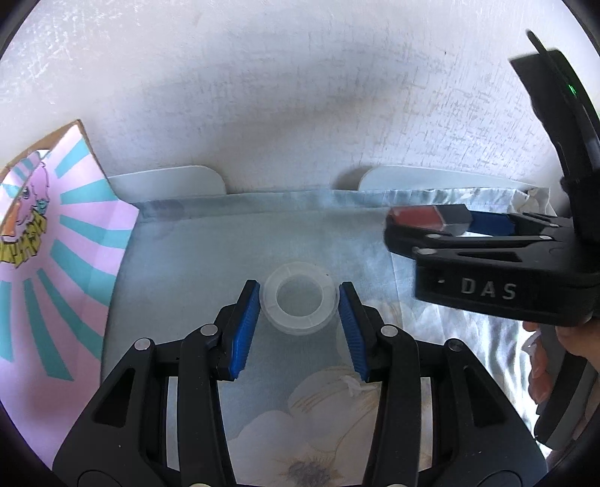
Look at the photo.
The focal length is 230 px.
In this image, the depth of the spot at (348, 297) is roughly 4.2 inches.
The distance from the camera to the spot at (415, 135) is 7.5 inches.
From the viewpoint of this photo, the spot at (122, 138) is 6.1 inches away.
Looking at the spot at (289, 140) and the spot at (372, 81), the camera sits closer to the spot at (372, 81).
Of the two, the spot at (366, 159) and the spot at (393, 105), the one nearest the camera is the spot at (393, 105).
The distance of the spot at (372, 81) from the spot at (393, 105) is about 1.3 inches.
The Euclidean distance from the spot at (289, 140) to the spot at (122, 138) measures 6.4 inches.
